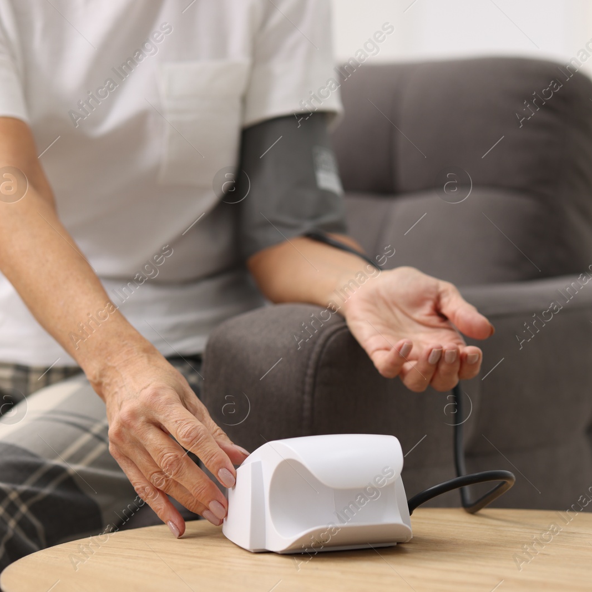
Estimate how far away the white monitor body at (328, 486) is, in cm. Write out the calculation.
Edge pixels: (222, 526), (409, 514)
Physical size ≈ 12.6 cm
Size in the image = sqrt((409 - 222)^2 + (526 - 514)^2) = 187 px
Focal length ≈ 2410 px
Distance = focal length * physical size / size in the image = 2410 * 12.6 / 187 = 162.4 cm
